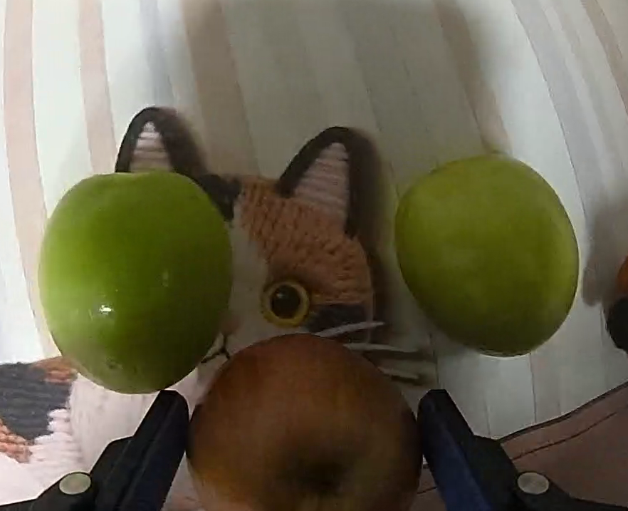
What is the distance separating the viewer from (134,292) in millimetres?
93

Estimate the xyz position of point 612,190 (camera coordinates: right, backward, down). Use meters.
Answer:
(0.128, -0.155, -0.030)

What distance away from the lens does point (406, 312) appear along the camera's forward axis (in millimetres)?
148

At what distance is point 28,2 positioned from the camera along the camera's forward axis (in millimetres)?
141

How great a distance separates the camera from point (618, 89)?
0.513ft

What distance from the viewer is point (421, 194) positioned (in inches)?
4.55

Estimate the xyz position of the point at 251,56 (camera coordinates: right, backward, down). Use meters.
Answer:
(-0.022, -0.146, -0.072)

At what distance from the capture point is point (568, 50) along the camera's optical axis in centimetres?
15.5

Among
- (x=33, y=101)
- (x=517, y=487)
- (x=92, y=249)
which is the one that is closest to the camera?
(x=517, y=487)

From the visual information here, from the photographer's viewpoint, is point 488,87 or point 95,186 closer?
point 95,186

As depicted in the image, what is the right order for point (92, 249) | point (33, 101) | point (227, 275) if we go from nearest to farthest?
1. point (92, 249)
2. point (227, 275)
3. point (33, 101)

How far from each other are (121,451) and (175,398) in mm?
25

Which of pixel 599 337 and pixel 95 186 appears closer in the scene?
pixel 95 186

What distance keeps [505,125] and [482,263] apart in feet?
0.259

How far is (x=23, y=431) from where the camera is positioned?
138 millimetres

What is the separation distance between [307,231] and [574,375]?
0.123 metres

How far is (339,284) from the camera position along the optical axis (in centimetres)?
14.7

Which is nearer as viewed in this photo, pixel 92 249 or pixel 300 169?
pixel 92 249

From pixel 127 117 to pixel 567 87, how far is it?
0.582ft

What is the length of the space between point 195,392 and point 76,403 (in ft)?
0.160

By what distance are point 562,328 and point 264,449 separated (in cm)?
12.8

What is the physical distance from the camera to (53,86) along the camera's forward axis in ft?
0.465

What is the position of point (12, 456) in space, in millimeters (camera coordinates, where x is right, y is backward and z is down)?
(-127, -137, 83)
